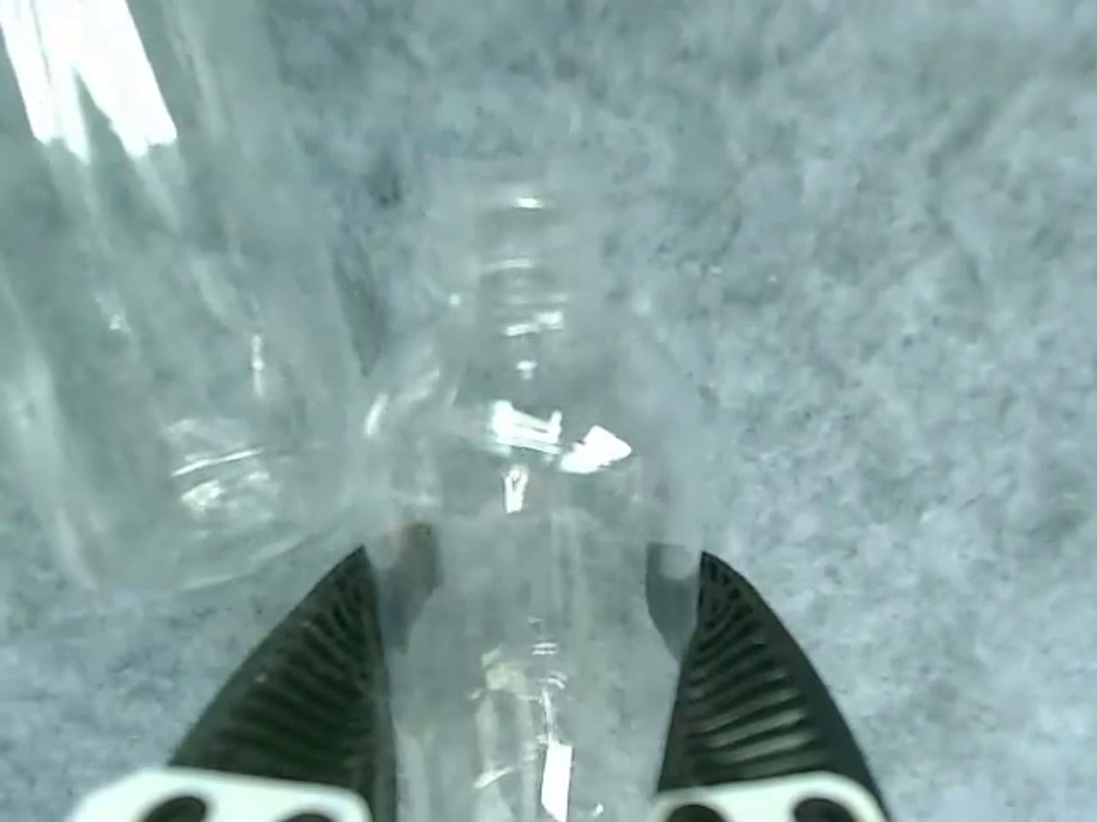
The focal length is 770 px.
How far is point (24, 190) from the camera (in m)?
0.11
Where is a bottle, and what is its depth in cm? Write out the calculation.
Position in the image: (523, 423)
Opposite edges: (389, 495), (692, 492)
Span in the image = √((692 − 389)² + (495 − 492)²) = 303 px
True span ≈ 4.7 cm
Distance = focal length × true span ÷ span in the image = 770 × 4.7 ÷ 303 = 11.9 cm
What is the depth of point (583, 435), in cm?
11.5
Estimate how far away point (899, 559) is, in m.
0.13
